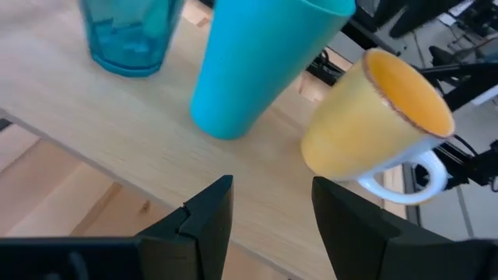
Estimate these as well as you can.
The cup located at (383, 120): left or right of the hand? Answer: Right.
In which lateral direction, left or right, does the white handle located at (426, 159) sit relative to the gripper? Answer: From what I can see, right.
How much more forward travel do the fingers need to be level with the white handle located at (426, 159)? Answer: 7.6 cm or so.
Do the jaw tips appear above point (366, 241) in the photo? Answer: Yes.
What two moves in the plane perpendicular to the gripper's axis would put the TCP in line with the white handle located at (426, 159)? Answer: It's 12.1 cm to the right and 2.0 cm down.
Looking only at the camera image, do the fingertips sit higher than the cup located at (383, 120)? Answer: No.
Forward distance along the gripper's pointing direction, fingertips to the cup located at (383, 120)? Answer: Still 6.7 cm.
